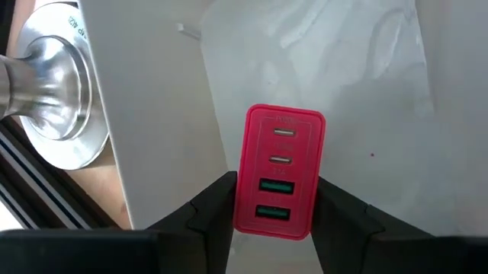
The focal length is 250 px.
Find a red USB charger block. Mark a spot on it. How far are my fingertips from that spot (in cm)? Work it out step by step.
Where the fingertips would meet: pixel (269, 182), depth ≈ 11.0 cm
Red USB charger block: pixel (278, 164), depth ≈ 8.5 cm
Forward = object depth - fingertip depth = 8.5 - 11.0 = -2.5 cm
Right of the fingertips ≈ 0.1 cm
Down from the fingertips ≈ -1.0 cm
Straight-line distance = sqrt(forward^2 + right^2 + down^2) = sqrt((-2.5)^2 + 0.1^2 + (-1.0)^2) = 2.7 cm
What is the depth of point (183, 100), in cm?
14.7
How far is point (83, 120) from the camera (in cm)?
17.7
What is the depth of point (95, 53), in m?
0.101
